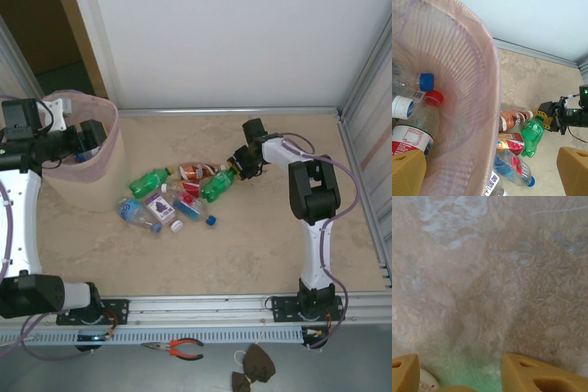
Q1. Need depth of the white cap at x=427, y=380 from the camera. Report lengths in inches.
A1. 4.6 inches

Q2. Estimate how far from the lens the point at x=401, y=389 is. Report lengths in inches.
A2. 2.7 inches

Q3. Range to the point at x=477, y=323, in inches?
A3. 3.5 inches

